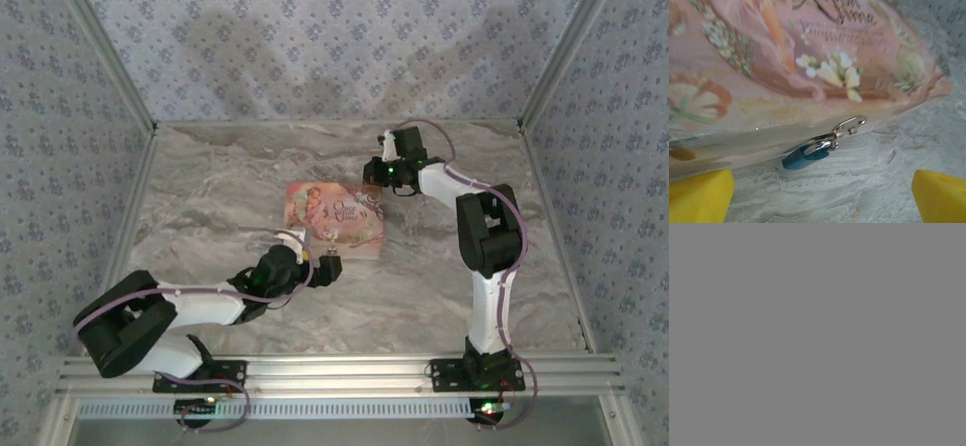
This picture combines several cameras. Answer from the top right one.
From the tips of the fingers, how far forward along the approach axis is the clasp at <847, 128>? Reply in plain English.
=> The clasp at <847, 128> lies ahead of the gripper tips, along the gripper axis, by 27 mm.
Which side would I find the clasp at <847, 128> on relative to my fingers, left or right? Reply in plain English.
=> To grasp the clasp at <847, 128>, the jaws have to slide right.
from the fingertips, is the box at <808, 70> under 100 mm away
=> yes
